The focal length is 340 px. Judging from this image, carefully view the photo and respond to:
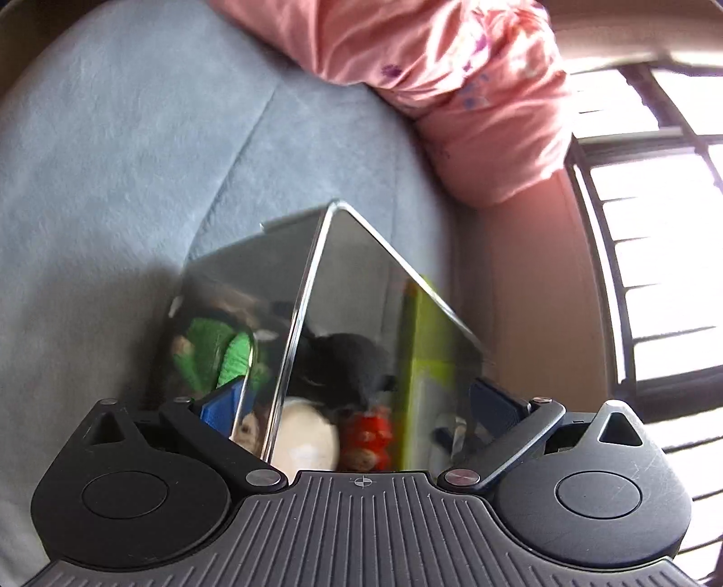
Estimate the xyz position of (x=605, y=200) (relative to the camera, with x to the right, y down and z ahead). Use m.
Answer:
(0.639, -0.259, 0.698)

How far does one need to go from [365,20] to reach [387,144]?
0.960 ft

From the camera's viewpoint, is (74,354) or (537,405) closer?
(537,405)

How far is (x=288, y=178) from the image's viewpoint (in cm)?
33.6

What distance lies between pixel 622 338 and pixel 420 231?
50.9 centimetres

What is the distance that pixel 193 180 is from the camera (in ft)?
0.766

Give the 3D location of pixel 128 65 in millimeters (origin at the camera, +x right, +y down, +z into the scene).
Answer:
(-186, -185, 169)

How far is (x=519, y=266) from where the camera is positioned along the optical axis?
72.8cm

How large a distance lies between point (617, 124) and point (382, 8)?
96.3 centimetres

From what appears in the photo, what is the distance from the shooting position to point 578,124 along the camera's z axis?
816 millimetres

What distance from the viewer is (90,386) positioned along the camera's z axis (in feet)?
0.483

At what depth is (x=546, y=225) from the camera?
2.373 feet

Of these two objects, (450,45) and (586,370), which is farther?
(586,370)

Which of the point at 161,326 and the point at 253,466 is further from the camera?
the point at 161,326

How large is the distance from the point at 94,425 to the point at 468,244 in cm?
80.2

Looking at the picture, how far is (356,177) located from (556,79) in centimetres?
48.3

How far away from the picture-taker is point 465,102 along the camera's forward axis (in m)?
0.538

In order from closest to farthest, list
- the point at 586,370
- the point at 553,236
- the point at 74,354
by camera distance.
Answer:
the point at 74,354 → the point at 586,370 → the point at 553,236

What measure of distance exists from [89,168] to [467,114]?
2.005 ft

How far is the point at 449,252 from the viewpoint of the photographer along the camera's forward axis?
0.735 meters

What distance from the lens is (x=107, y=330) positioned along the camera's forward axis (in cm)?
16.4

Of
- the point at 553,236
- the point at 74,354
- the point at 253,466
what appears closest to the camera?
the point at 253,466

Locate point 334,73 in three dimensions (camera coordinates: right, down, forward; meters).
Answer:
(-0.034, -0.272, 0.342)
